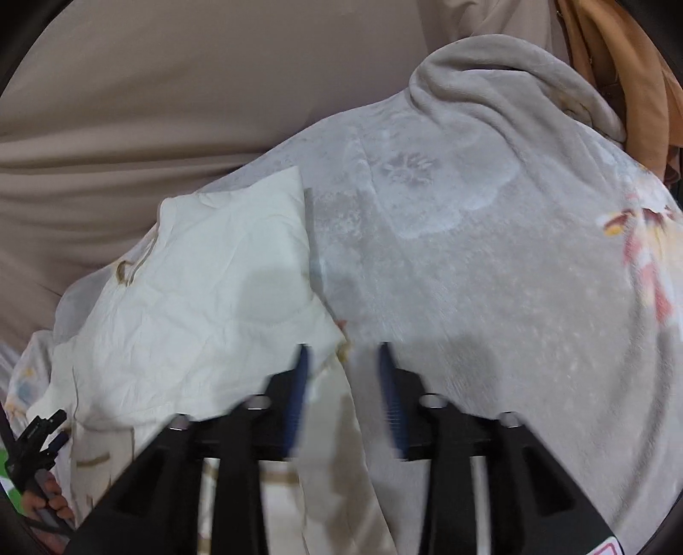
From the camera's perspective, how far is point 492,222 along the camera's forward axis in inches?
7.75

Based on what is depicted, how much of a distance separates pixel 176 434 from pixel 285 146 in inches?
15.36

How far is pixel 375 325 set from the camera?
0.187m

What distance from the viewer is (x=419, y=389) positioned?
8.8 cm

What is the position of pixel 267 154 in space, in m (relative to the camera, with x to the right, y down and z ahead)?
(-0.116, -0.203, 0.359)

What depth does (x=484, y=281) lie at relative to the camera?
0.174m

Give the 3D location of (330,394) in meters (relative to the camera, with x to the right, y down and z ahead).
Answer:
(-0.008, 0.072, 0.166)

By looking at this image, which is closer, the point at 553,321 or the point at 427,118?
the point at 553,321

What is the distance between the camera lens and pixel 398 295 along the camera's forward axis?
0.191 metres

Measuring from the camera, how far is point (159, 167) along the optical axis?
317mm

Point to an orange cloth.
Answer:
(619, 64)

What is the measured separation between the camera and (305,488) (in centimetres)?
13.3

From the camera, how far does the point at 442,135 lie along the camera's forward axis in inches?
9.90

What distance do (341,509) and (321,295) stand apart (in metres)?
0.163

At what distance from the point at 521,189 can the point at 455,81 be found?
172 mm

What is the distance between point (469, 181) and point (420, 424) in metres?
0.231

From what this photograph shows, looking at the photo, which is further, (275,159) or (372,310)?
(275,159)

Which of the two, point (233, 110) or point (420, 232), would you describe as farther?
point (233, 110)

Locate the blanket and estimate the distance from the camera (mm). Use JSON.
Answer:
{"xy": [490, 277], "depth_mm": 174}
